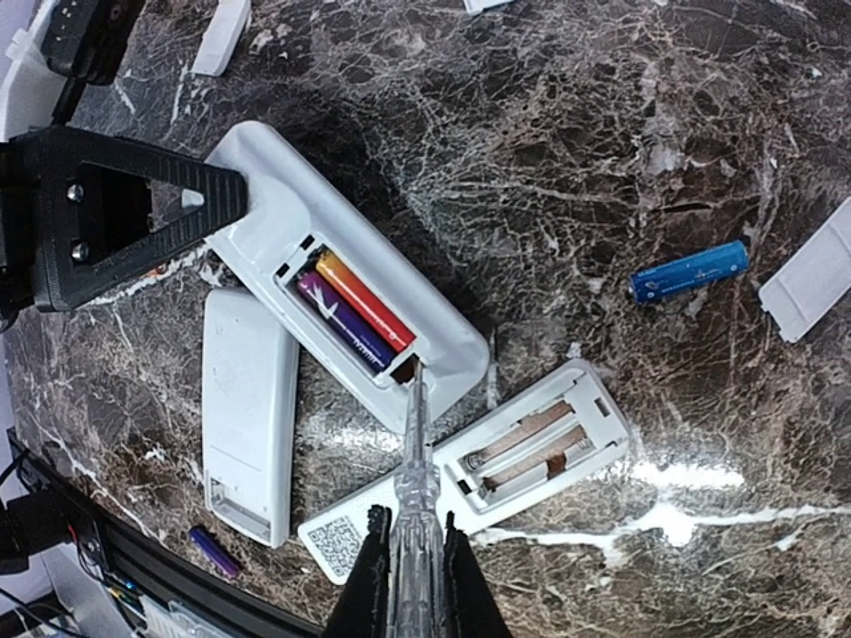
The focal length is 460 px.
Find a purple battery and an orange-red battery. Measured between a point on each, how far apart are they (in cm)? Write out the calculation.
Purple battery: pixel (314, 289), depth ≈ 15.7 cm
Orange-red battery: pixel (333, 269), depth ≈ 15.5 cm
Difference in the image plane ≈ 1.0 cm
Depth difference = 15.7 − 15.5 = 0.2 cm
Straight-line distance = √(difference in the image plane² + depth difference²) = √(1.0² + 0.2²) = 1.0 cm
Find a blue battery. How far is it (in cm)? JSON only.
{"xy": [720, 262], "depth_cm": 12.4}
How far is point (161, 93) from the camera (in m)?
0.24
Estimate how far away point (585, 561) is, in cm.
15.9
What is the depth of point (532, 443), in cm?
15.2
